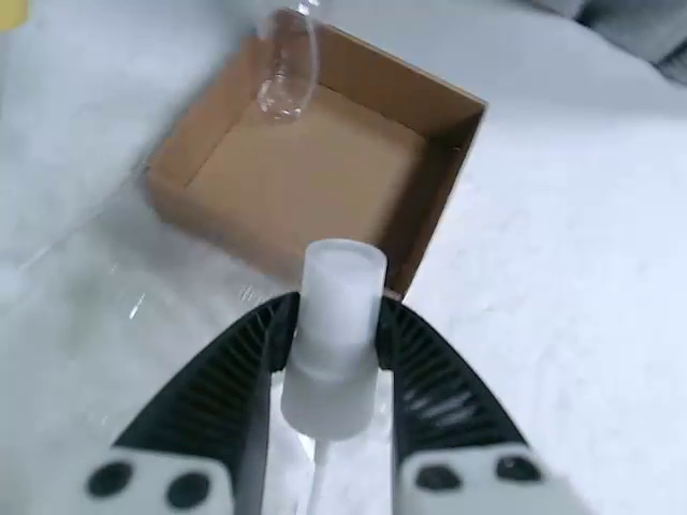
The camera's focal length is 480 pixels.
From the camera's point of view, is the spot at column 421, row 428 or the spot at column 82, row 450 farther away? That would be the spot at column 82, row 450.
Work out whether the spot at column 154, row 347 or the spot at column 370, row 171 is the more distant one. The spot at column 370, row 171 is farther.
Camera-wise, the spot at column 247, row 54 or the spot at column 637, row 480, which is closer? That would be the spot at column 637, row 480.
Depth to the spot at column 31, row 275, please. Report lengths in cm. 27.9 centimetres or so.
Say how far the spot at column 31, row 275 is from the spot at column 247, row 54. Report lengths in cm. It comes to 20.5 centimetres.
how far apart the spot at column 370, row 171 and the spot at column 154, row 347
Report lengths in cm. 19.1 centimetres
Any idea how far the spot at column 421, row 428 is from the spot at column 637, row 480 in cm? I get 27.9 centimetres.
